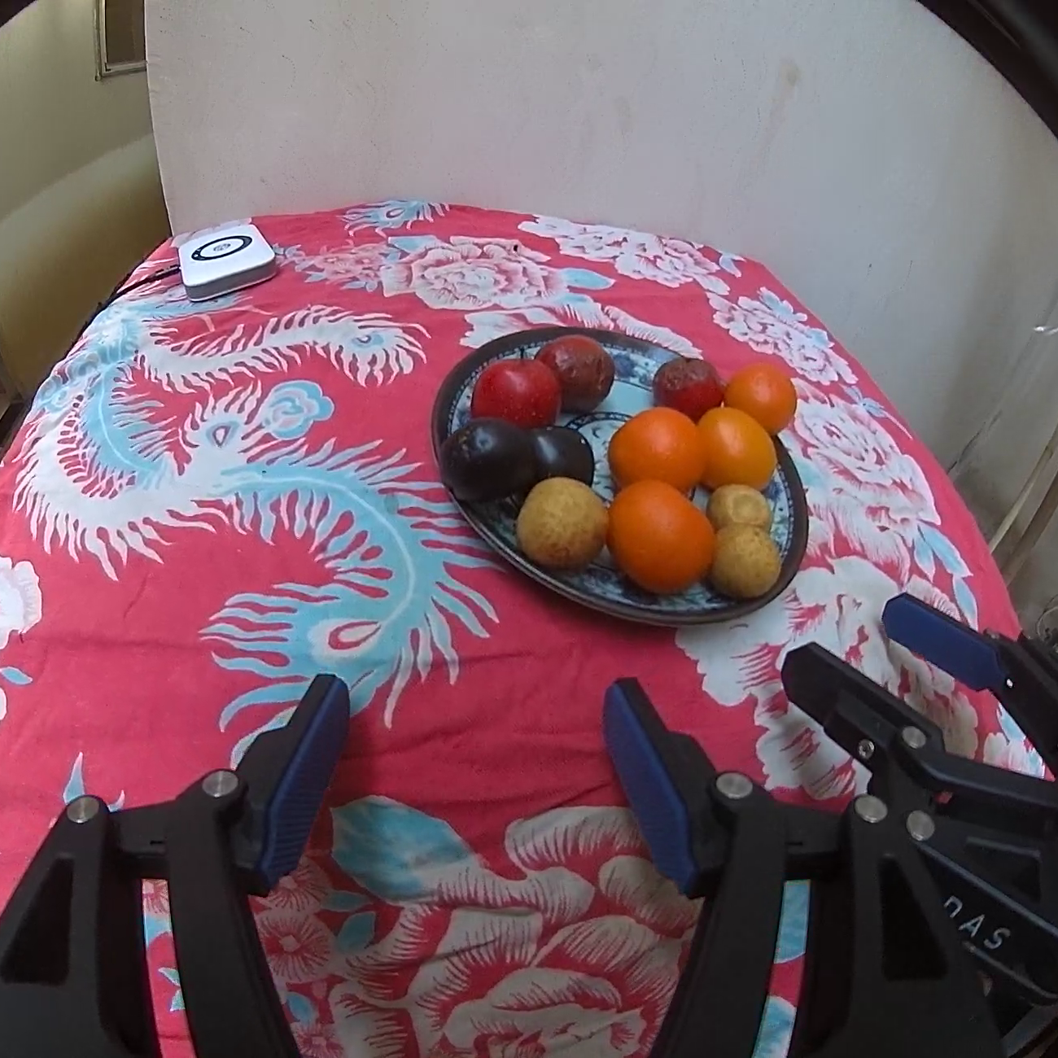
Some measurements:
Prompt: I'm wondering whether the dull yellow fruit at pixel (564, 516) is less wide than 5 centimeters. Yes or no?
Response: Yes

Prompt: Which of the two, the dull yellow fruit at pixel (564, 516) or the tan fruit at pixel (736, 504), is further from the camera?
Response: tan fruit

